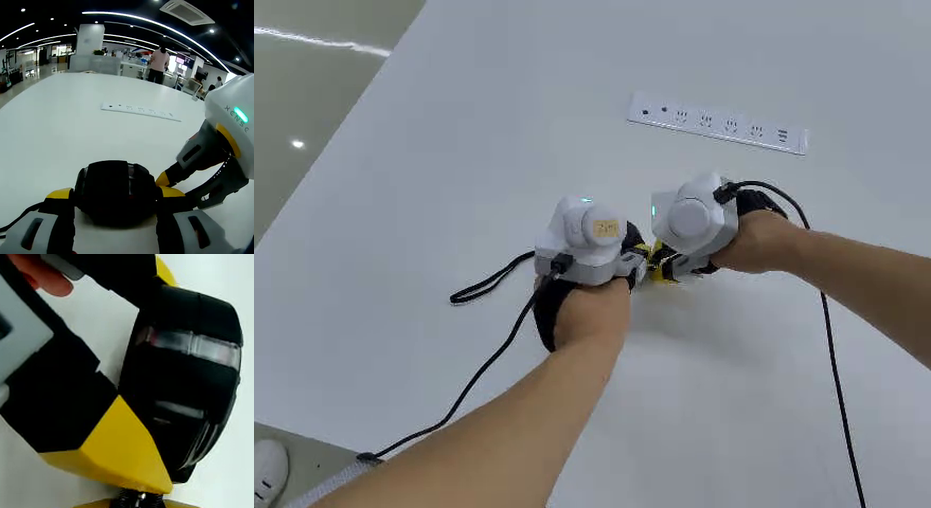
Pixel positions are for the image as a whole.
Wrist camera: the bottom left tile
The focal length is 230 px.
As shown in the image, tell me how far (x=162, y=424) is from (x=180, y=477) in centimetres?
3.9

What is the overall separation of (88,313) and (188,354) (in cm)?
13.8

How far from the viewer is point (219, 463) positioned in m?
0.132

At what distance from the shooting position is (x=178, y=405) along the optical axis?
0.073 meters

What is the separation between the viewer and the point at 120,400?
0.060 metres

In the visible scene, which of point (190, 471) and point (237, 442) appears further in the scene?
point (237, 442)

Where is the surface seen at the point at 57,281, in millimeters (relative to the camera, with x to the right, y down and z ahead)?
(-38, -55, 114)

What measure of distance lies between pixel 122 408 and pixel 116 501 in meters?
0.069

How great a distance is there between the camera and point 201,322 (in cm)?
7.6

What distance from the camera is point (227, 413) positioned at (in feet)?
0.243

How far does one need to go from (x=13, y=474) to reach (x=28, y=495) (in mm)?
17

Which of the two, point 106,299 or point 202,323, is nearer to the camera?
point 202,323

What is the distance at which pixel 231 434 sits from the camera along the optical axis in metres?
0.141

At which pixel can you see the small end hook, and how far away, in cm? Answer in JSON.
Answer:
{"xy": [139, 503], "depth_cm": 10.2}

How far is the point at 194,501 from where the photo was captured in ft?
0.397

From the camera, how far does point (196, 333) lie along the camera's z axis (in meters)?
0.075

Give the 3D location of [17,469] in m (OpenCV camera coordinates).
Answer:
(-0.071, 0.056, 0.128)

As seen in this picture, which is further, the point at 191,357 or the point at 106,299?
the point at 106,299
